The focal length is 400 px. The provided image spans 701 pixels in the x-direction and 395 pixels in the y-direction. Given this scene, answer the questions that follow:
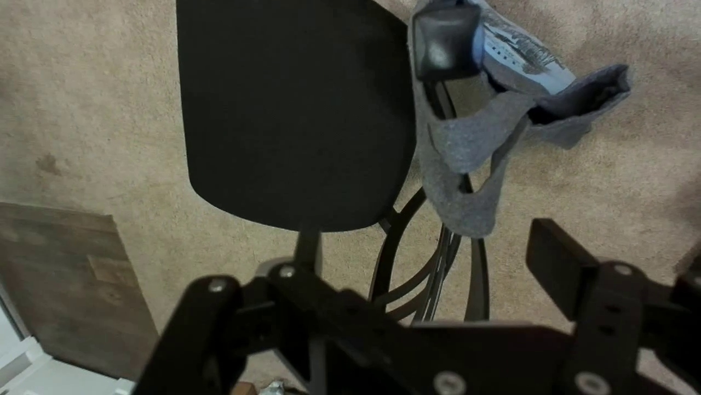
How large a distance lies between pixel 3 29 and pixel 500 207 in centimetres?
187.0

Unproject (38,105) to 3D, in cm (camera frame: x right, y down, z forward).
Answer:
(-125.6, -37.3, 160.4)

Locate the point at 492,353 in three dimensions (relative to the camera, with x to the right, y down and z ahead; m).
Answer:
(0.030, 0.034, 0.087)

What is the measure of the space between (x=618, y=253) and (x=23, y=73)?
2122 millimetres

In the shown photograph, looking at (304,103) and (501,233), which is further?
(501,233)

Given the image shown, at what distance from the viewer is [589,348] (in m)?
0.077

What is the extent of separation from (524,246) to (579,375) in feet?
3.730

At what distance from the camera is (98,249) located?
1900 mm

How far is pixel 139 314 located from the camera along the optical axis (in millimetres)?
2016

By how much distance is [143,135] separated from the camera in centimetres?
146.0

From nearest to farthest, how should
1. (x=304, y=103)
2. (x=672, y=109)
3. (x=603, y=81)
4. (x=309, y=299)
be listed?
(x=309, y=299)
(x=603, y=81)
(x=304, y=103)
(x=672, y=109)

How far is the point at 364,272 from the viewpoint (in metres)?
1.367

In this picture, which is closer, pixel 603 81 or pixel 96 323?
pixel 603 81

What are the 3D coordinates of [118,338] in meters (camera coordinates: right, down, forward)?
(-1.287, 0.766, 2.203)

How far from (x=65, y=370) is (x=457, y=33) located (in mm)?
3212

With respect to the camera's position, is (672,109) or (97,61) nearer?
(672,109)

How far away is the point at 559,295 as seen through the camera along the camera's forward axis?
0.137 m

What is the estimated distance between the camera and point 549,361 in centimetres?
8.4

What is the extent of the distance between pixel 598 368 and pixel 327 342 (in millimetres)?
54

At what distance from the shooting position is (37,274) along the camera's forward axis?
2243 mm

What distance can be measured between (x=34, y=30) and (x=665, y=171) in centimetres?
200.0

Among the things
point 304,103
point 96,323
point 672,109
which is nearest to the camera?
point 304,103

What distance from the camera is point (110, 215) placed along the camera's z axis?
1.745 meters
